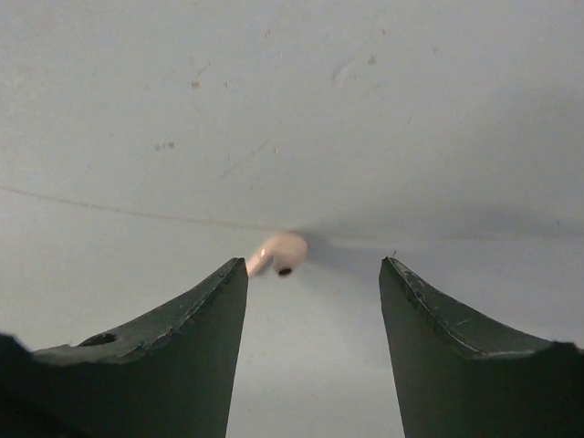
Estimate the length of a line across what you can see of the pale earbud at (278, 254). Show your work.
Physical size ≈ 2.3 cm
Edge pixels: (252, 255), (305, 254)
Size in pixels = √((305 - 252)² + (255 - 254)²) = 53 px
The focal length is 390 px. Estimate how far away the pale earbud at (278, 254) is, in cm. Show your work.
Depth = focal length × physical size / size in pixels = 390 × 2.3 / 53 = 16.9 cm
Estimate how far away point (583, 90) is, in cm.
14.5
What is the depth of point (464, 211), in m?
0.163
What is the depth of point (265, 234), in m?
0.165
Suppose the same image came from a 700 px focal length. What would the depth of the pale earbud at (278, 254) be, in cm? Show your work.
Depth = focal length × physical size / size in pixels = 700 × 2.3 / 53 = 30.4 cm
